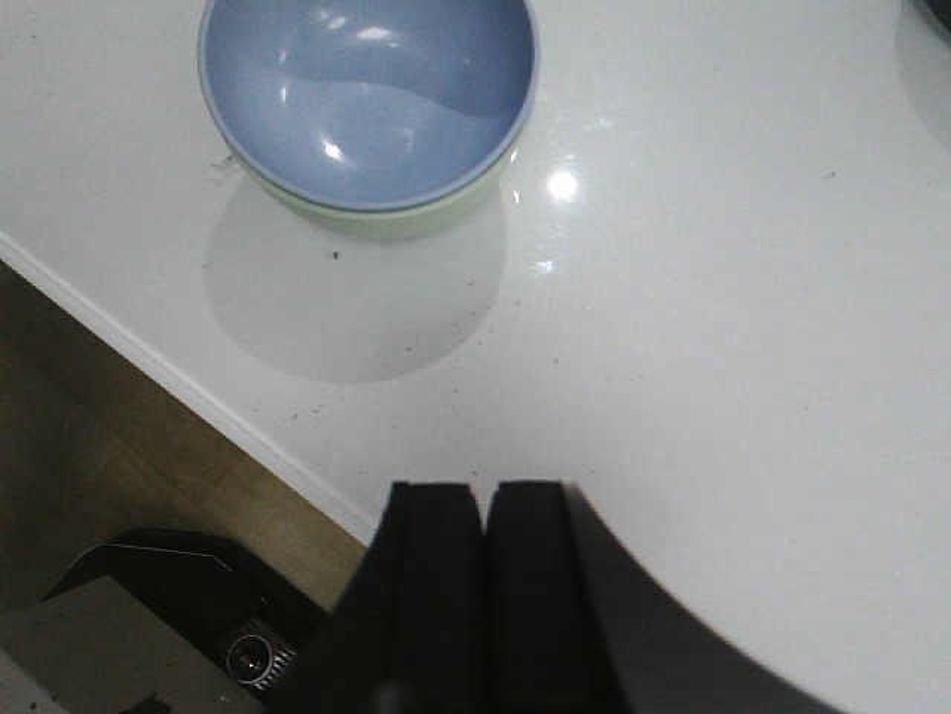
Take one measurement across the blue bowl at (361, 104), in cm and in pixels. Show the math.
True span ≈ 12.7 cm
Edges: (208, 105), (529, 105)
Apparent span = 529 - 208 = 321 px
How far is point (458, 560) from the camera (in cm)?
9.1
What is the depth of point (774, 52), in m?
0.391
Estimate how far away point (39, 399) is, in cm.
108.0
